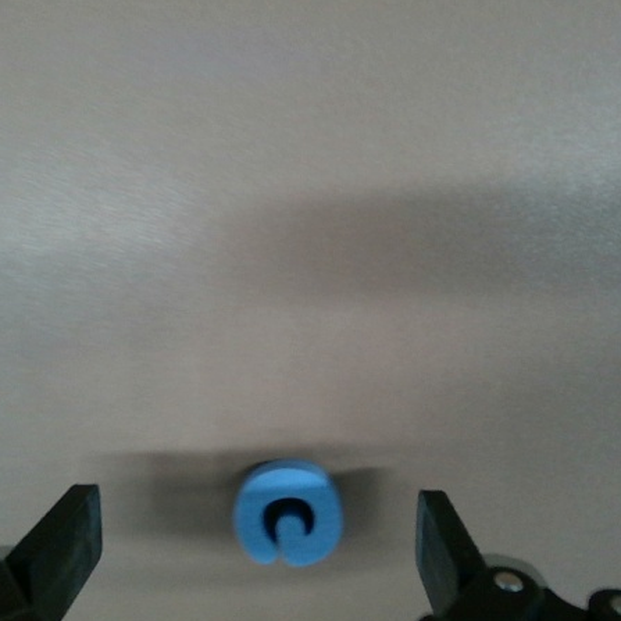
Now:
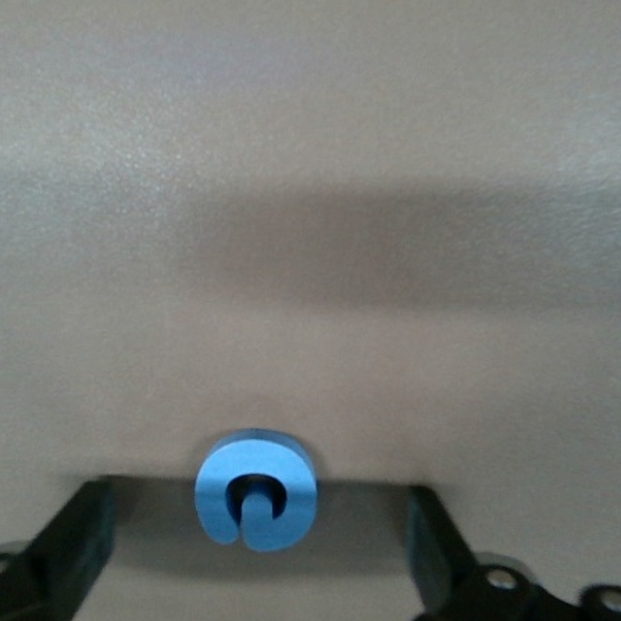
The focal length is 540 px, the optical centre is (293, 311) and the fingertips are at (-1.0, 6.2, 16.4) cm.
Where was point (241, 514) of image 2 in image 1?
[277, 534]
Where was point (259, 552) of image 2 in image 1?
[296, 566]
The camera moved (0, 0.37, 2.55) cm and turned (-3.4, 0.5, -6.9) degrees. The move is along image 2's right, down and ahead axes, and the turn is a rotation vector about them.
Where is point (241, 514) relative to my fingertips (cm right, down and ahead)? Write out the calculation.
Match in image 1: (277, 534)
Lens distortion: small
Corrected for the turn = (277, 534) rotated by (3.4, -0.5, 6.9) degrees = (248, 494)
Shift in y = 494 − 514 = -20 px
Pixels from centre = 494 − 311 = 183 px
Depth = (focal length × move down − pixels from centre × move ahead) / shift = (540 × 0.37 − 183 × 2.55) / (-20) = (199.8 − 466.65) / (-20) = -266.85 / (-20) = 13.3 cm
Right of the camera = (x − centre x) × depth / focal length = (241 − 293) × 13.3 / 540 = -1.3 cm
Down from the camera = (y − centre y) × depth / focal length = (514 − 311) × 13.3 / 540 = 5.0 cm
Offset = (right, down, depth) − fingertips = (-1.3, 5.0, 13.3) − (-1.0, 6.2, 16.4) = (-0.3, -1.2, -3.1) cm
Between the fingers? maybe
